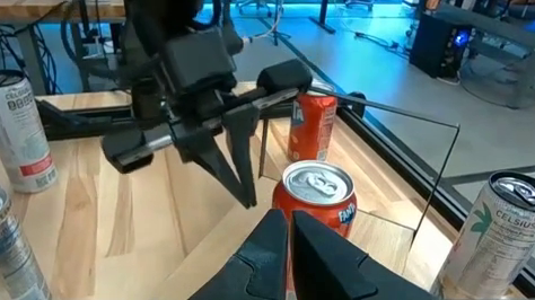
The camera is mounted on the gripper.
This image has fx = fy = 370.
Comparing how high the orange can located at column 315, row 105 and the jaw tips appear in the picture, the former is higher.
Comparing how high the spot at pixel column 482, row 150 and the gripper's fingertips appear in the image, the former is higher.
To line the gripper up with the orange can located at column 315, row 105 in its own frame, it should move 7 cm to the right and 5 cm down.
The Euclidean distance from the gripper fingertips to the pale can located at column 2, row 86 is 44 cm.
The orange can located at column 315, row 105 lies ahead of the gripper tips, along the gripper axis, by 43 cm.
